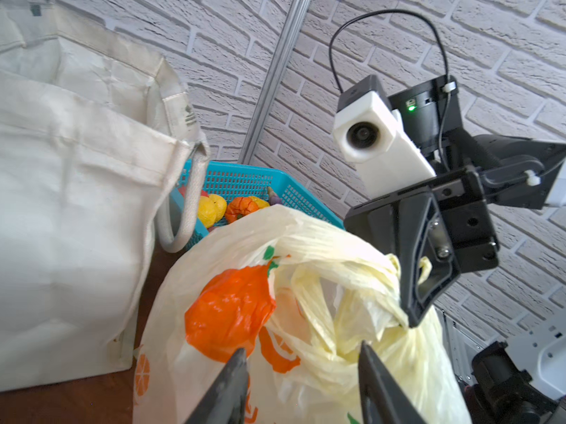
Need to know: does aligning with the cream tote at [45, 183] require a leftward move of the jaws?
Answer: Yes
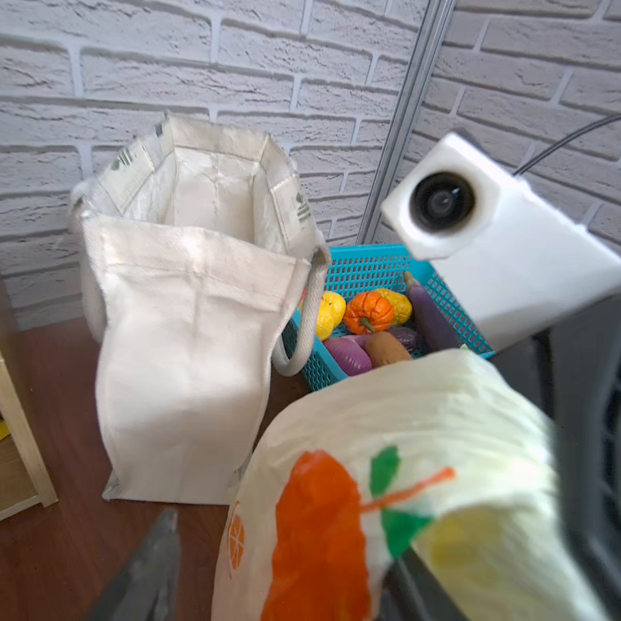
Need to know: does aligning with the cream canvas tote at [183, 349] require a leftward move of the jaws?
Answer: Yes
